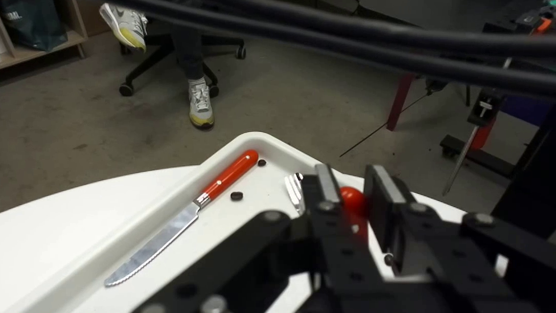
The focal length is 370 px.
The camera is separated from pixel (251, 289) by 10 centimeters.
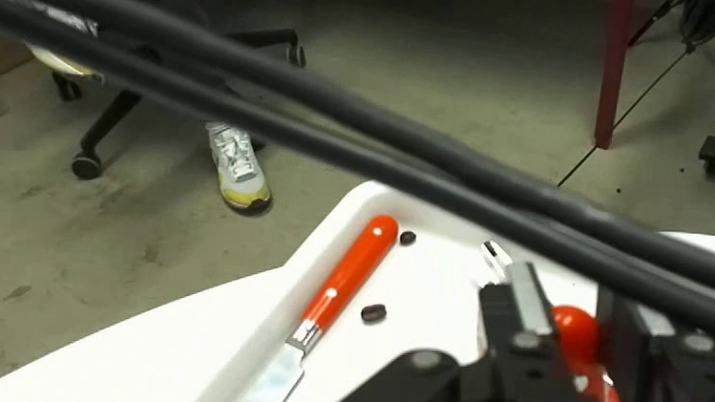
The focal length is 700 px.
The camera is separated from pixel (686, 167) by 158 centimeters.
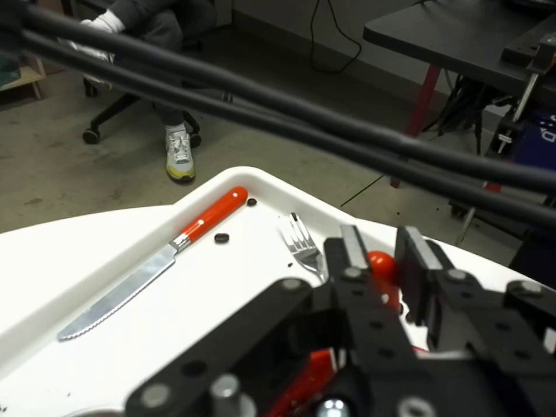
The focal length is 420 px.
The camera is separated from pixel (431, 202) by 167 centimeters.
